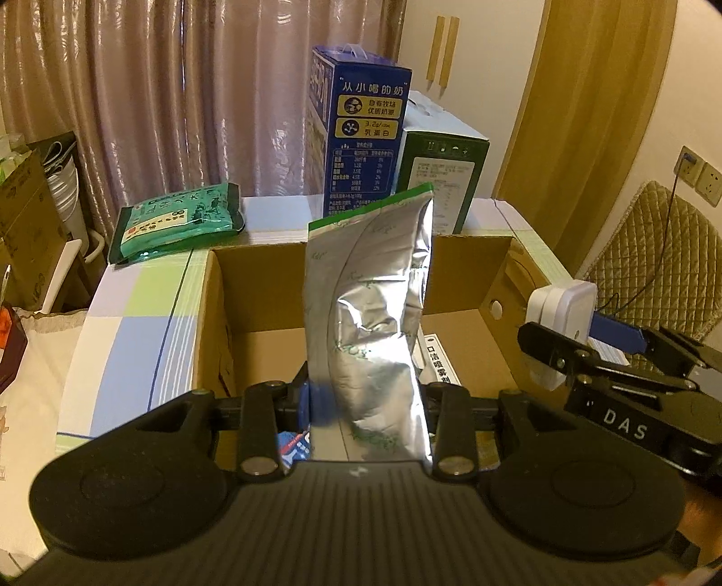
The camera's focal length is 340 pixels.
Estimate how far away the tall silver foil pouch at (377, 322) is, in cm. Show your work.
Real span ≈ 4.3 cm
Edges: (305, 322), (419, 323)
Span in the image = √((419 - 305)² + (323 - 322)²) = 114 px
Distance = focal length · real span / span in the image = 340 · 4.3 / 114 = 12.8 cm
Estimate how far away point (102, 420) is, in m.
0.271
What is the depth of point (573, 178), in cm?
71.0
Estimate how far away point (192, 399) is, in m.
0.086
